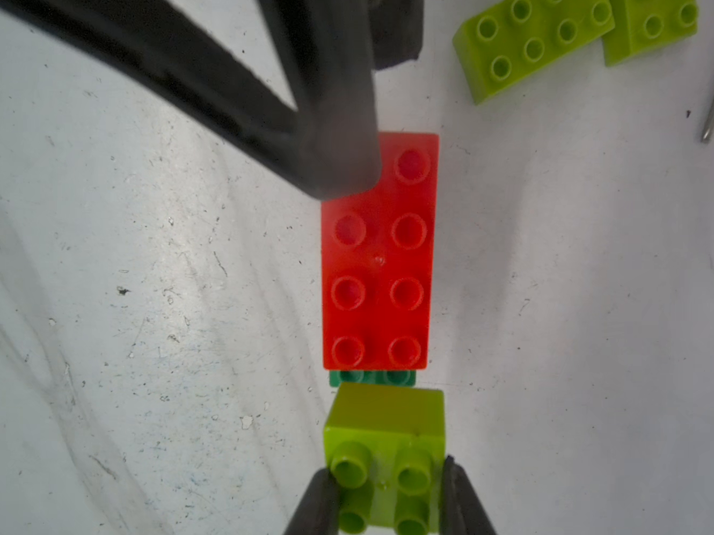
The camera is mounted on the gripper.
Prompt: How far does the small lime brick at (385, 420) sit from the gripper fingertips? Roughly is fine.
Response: 17 mm

